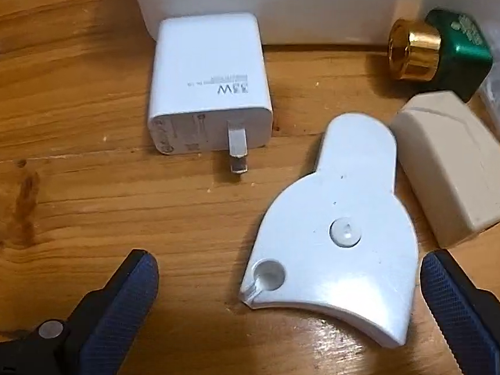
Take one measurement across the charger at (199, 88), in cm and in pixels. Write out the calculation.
Physical span ≈ 4.4 cm
Edges: (151, 84), (269, 96)
Apparent span = √((269 - 151)² + (96 - 84)²) = 119 px
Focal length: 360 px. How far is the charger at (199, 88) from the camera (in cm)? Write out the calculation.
Depth = focal length · physical span / apparent span = 360 · 4.4 / 119 = 13.3 cm
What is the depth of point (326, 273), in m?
0.102
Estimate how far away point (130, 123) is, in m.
0.144
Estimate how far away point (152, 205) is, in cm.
12.7
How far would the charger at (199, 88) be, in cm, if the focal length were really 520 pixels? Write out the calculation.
Depth = focal length · physical span / apparent span = 520 · 4.4 / 119 = 19.2 cm
